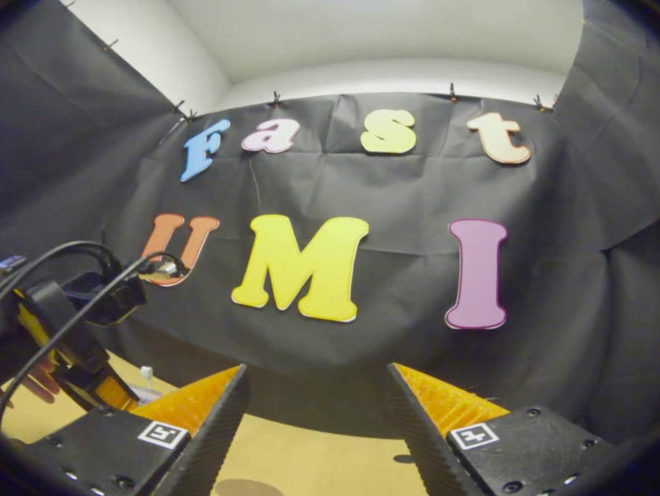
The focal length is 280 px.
the point at column 135, row 335 depth (from camera) (m)	0.73
the point at column 375, row 53 camera depth (m)	1.67
distance to the point at column 187, row 148 minus distance to the point at column 463, row 403 (m)	1.14
the point at column 524, row 243 distance from lens (m)	0.60
the point at column 520, row 303 z-depth (m)	0.55
the point at column 344, row 418 distance from viewpoint (m)	0.55
